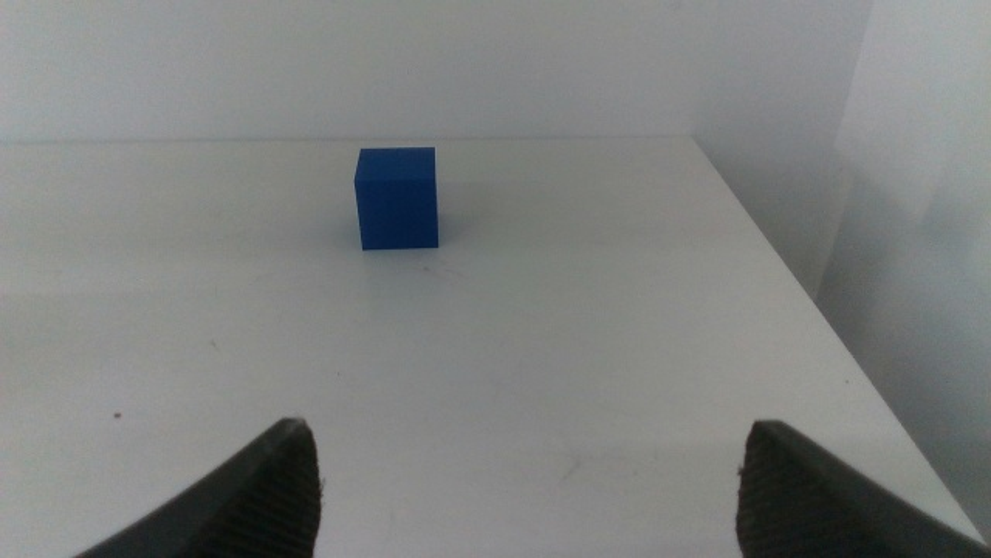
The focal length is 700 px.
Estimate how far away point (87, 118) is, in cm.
62.5
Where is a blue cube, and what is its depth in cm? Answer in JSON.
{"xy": [397, 171], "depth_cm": 45.2}
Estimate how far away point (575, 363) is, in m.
0.373
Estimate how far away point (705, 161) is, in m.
0.603
